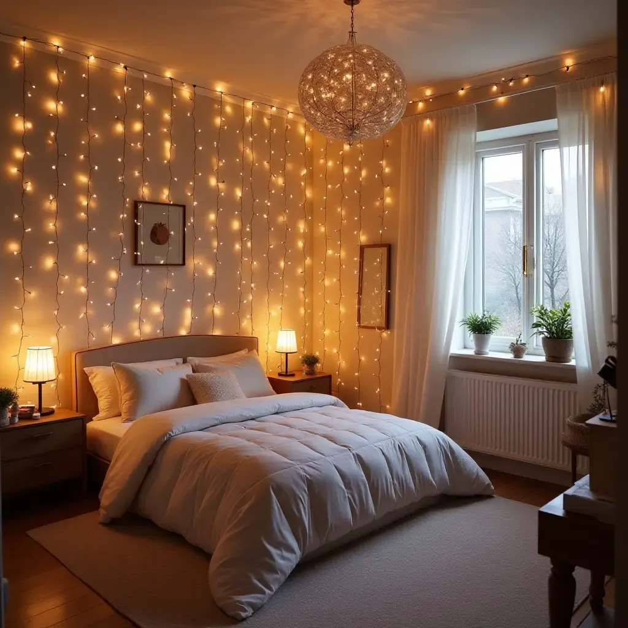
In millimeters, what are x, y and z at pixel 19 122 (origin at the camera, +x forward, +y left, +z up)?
(3807, 1901, 1235)

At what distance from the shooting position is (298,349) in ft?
18.3

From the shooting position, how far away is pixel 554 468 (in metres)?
4.16

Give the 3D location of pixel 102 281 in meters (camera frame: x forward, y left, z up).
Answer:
(4.25, 1.53, 0.24)

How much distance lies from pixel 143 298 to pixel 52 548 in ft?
6.41

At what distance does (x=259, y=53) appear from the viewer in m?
4.07

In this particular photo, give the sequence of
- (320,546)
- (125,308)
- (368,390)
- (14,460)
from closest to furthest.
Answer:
(320,546), (14,460), (125,308), (368,390)

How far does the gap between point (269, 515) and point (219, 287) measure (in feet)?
8.67

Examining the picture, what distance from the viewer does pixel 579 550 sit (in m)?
1.62

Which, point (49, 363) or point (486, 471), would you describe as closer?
point (49, 363)

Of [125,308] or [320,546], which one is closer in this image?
[320,546]

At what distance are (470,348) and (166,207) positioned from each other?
271cm

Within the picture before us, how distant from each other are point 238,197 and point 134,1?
1.94m

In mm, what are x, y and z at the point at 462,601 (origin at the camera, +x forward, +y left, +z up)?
(2607, -656, -1272)

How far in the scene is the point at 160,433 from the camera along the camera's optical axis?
3309mm

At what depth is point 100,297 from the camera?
4.24 metres

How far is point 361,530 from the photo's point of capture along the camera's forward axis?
321cm

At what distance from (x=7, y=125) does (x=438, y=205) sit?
3053 millimetres

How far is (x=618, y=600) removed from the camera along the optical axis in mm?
1079

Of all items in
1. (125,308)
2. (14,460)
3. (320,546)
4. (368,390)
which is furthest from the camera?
(368,390)

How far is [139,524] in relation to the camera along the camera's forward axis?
336cm

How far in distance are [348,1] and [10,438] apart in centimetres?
316
